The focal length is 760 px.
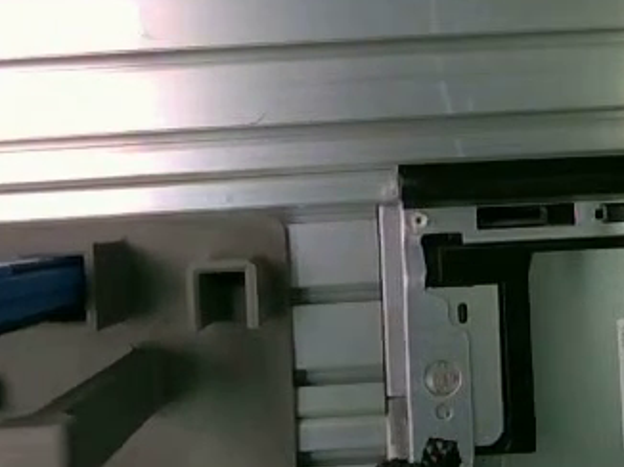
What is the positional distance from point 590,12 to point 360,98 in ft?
0.399

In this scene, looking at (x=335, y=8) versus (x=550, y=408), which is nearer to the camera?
(x=550, y=408)

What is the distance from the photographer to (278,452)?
37.0 cm

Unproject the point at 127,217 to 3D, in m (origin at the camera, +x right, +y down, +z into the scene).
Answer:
(-0.089, -0.008, 0.375)

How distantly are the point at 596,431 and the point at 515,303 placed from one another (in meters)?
0.046

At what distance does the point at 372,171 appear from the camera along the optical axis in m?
0.369

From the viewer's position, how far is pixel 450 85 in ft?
1.197

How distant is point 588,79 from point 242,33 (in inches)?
6.77

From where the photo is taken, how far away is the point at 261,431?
0.370 metres

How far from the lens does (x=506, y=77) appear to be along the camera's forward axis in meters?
0.363

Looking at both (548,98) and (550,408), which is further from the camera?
(548,98)

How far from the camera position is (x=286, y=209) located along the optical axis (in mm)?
371

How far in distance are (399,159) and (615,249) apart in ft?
0.561

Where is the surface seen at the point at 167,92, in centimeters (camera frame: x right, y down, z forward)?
(-7.0, -6.9, 37.3)

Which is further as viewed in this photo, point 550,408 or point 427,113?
point 427,113

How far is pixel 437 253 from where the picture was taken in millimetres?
201

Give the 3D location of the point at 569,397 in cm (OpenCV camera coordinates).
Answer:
(7.2, 4.6, 20.9)

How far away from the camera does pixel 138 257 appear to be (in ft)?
1.218

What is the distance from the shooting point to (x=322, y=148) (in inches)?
14.55

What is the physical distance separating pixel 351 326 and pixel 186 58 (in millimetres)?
153

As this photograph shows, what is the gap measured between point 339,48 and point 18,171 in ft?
0.551
